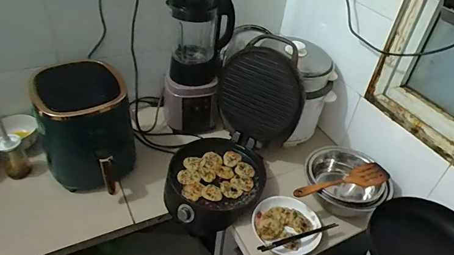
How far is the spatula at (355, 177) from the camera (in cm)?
100.0
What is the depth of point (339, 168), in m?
0.977
